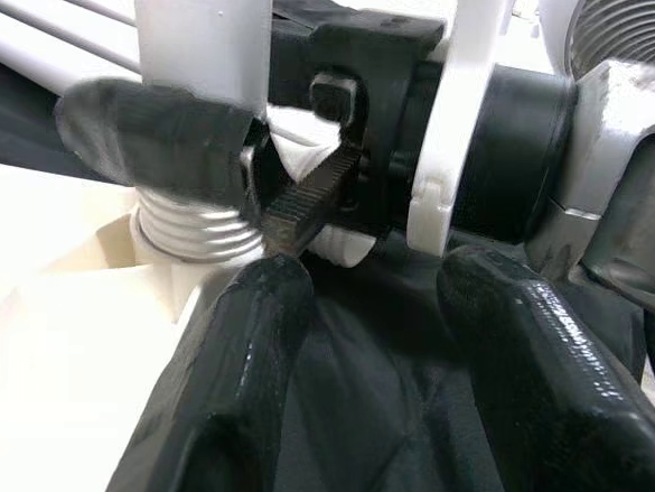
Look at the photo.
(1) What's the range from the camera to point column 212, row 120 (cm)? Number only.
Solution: 11.1
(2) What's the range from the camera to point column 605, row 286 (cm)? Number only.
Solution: 10.6
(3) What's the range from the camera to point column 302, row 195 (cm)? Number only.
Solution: 10.2
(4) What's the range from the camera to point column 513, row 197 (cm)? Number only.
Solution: 10.7
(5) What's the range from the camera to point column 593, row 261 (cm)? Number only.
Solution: 10.4
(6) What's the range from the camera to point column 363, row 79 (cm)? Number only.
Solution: 11.0
